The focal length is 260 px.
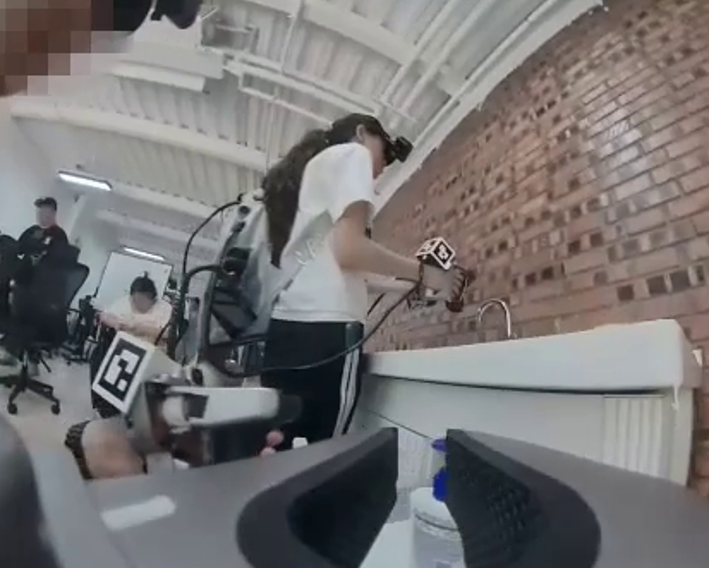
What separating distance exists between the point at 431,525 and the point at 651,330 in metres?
0.251

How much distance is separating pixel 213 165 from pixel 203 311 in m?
3.378

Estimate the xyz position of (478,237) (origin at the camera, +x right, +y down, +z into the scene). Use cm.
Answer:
(55.9, -22.6, 109.9)

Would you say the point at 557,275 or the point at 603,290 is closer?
the point at 603,290

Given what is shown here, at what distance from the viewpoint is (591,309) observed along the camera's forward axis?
1.693 feet

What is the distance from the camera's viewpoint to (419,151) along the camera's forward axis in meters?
2.080

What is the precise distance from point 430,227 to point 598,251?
3.608 ft

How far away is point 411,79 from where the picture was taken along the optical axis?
165.5cm

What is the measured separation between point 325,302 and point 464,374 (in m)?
0.334

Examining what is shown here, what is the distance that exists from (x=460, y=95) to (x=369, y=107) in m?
0.788

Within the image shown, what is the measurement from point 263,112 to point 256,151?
614 millimetres

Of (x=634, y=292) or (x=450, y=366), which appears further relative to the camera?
(x=634, y=292)

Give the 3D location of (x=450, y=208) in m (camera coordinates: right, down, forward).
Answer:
(0.535, -0.447, 1.401)

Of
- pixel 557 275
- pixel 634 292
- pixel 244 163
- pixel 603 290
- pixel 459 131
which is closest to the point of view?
pixel 634 292

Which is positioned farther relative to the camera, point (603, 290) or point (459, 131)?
point (459, 131)

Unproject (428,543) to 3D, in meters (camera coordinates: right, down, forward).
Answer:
(0.055, 0.248, 0.172)

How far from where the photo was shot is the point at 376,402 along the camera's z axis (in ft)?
1.974

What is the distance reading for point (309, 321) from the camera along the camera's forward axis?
0.542 meters

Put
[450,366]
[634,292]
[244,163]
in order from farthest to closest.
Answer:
[244,163] > [634,292] > [450,366]

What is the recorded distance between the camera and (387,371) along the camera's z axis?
517 millimetres

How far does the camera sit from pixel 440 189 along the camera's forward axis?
1.591 meters

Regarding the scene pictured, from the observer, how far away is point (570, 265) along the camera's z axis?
61.3 centimetres

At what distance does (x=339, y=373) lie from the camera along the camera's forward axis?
51.5cm
